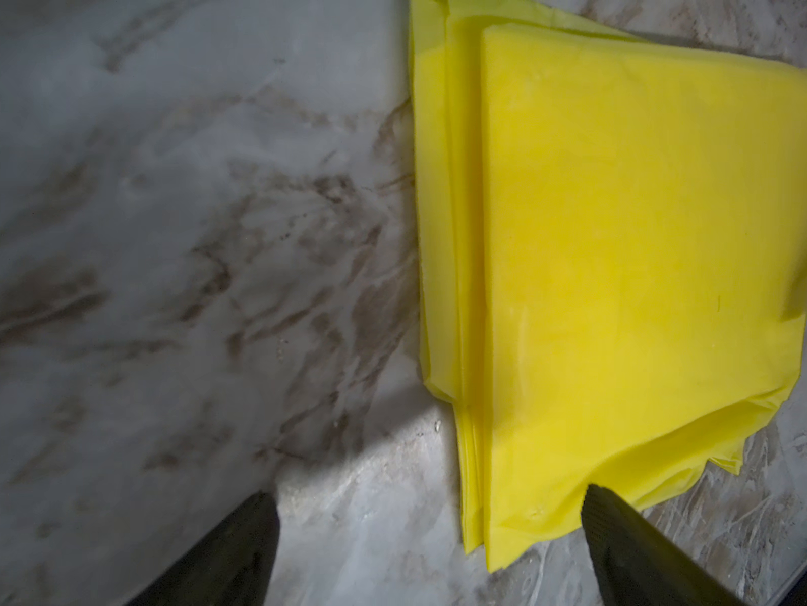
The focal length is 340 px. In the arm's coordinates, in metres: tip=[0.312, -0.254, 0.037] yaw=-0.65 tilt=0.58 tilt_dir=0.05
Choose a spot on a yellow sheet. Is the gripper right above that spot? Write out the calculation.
Yellow sheet: at (656, 154)
Going straight down, the gripper lands at: (402, 464)
Error right in the picture ≈ 0.092 m
Error up in the picture ≈ 0.100 m
Picture right, in the arm's axes = (cos(yaw), sin(yaw)) = (cos(-0.65), sin(-0.65)) = (0.796, -0.605)
Picture up, in the arm's axes = (-sin(yaw), cos(yaw)) = (0.605, 0.796)
Move = error right × picture right + error up × picture up = 0.092 × (0.796, -0.605) + 0.100 × (0.605, 0.796) = (0.134, 0.024) m
Goal = tip + move = (0.312, -0.254) + (0.134, 0.024) = (0.446, -0.230) m
Distance to move = √(0.134² + 0.024²) = 0.136 m
Lined up (within 0.02 m)? 0.136 ≥ 0.02, so no
